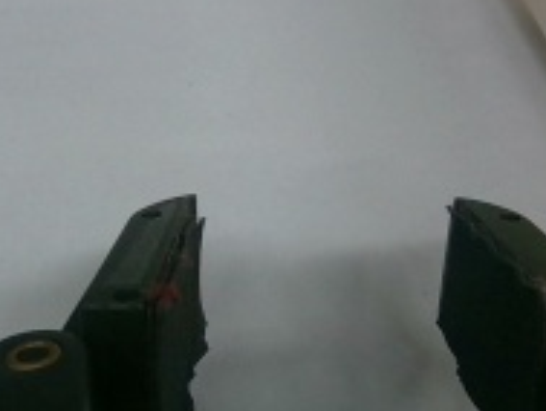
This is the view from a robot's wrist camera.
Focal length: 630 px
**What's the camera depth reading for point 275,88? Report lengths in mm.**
160

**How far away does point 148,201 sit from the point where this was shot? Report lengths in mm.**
137

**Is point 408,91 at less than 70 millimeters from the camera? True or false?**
false

